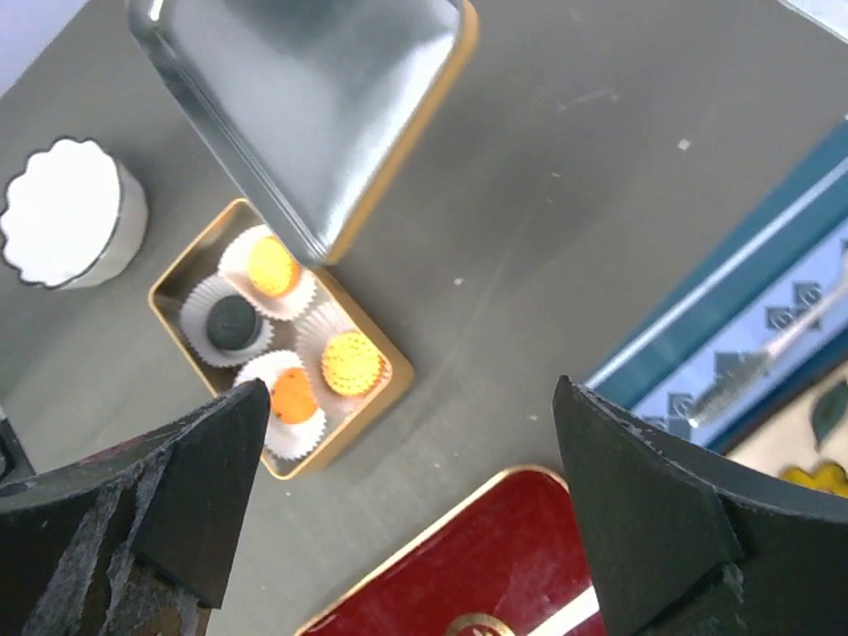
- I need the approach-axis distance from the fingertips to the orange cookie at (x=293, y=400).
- ~13.1 cm
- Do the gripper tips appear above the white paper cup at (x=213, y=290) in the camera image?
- no
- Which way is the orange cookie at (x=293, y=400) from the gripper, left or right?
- left
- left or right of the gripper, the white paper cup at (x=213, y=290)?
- left
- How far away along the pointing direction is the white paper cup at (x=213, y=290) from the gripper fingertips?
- ~21.7 cm
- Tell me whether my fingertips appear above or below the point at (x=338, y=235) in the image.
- below
